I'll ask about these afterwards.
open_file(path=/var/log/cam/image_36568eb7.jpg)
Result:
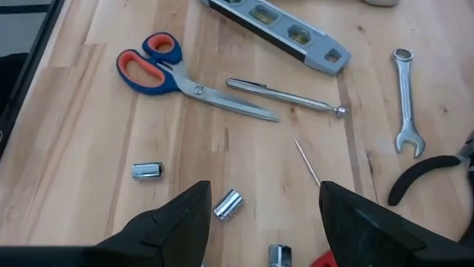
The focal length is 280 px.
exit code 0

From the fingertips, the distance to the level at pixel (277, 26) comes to 10.5 in.
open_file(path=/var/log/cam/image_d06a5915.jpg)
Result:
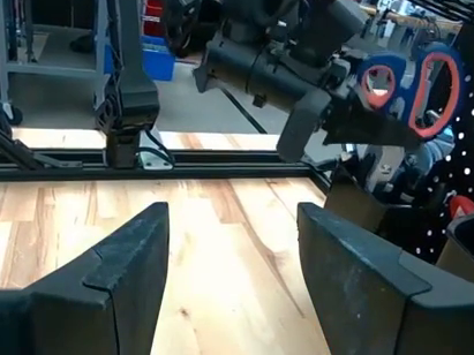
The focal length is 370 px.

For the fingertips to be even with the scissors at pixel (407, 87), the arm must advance 8.7 in.
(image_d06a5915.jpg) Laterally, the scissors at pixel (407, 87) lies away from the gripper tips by 6.8 in to the right.
